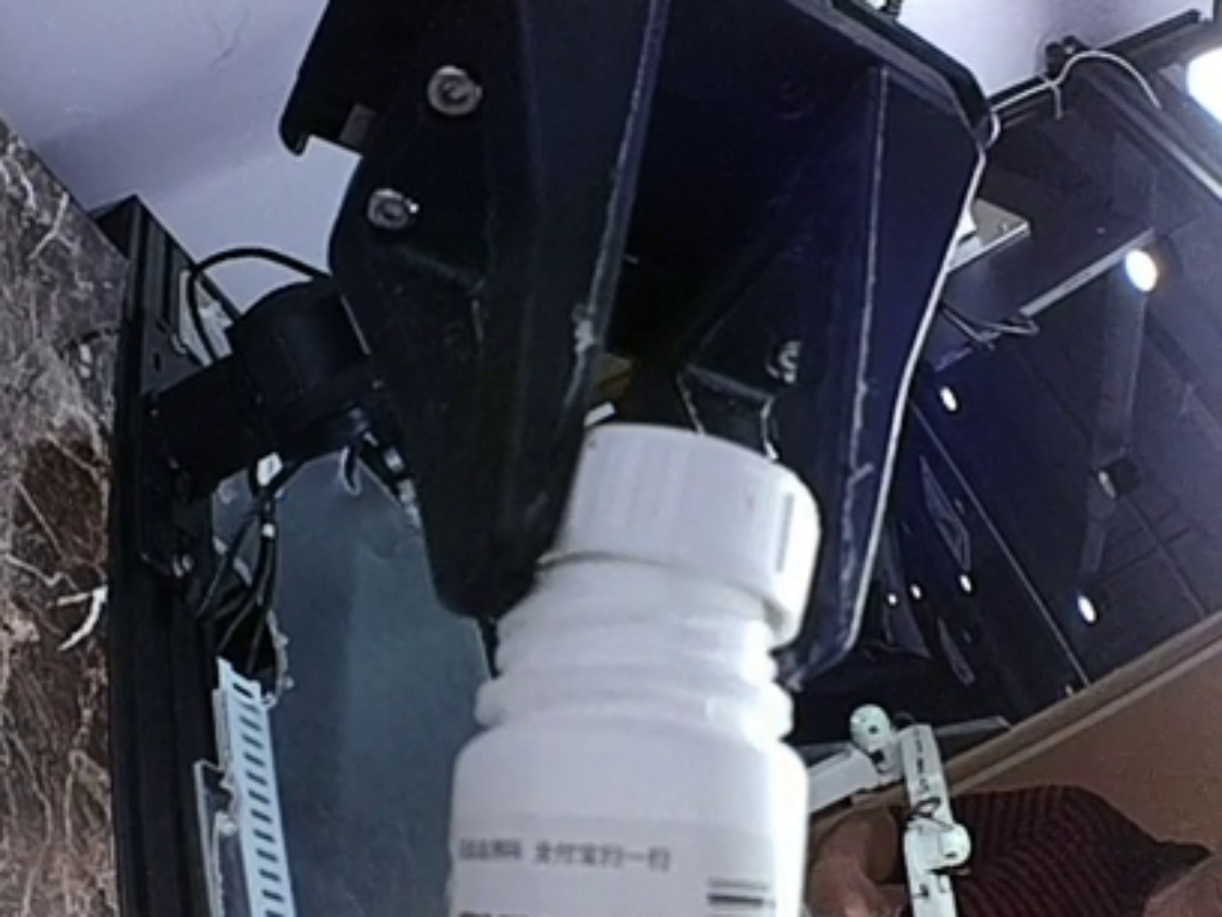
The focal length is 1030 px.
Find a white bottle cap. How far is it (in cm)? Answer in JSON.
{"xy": [660, 495], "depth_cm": 9.0}
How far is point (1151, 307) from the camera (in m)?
3.754
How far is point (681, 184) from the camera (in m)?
0.149
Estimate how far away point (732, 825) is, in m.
0.077
